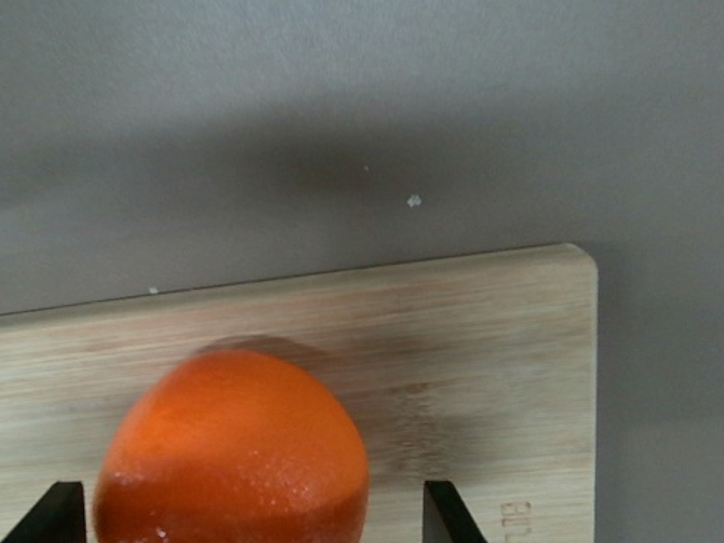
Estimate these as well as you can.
- Which way across the photo must the cutting board near (x=459, y=360) be dragged so that it reaches the orange near (x=233, y=486)? Answer right or left.
- left
- When the orange near (x=233, y=486) is moved to the cutting board near (x=459, y=360), is the motion up or down in the image?
- up
